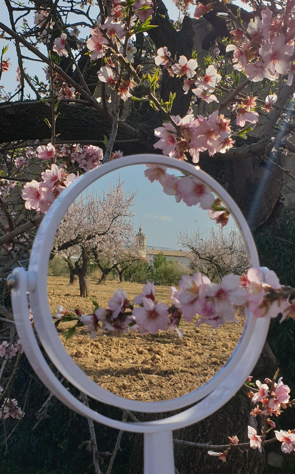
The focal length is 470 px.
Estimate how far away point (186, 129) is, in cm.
40.1
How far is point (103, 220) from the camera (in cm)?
35.9
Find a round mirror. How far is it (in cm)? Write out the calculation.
Location: (147, 281)
Endpoints: (141, 164), (151, 401)
Size in pixels = sqrt((151 - 141)^2 + (401 - 164)^2) = 237 px
Actual size ≈ 17.0 cm
Depth = focal length * actual size / size in pixels = 470 * 17.0 / 237 = 33.7 cm
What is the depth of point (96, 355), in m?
0.318
